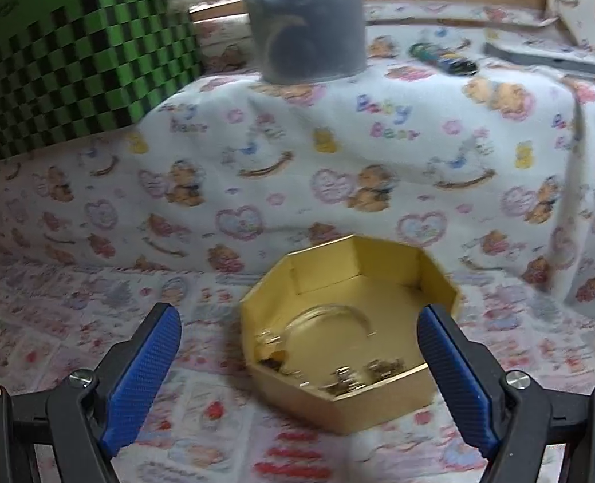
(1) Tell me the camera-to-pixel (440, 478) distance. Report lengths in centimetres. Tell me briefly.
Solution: Roughly 13.3 centimeters from the viewpoint.
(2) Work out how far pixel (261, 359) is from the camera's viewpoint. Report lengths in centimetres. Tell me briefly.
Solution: Close to 20.0 centimeters.
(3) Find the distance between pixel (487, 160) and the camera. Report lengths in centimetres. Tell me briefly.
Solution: It's 19.1 centimeters away.
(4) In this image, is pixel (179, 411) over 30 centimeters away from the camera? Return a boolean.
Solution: false
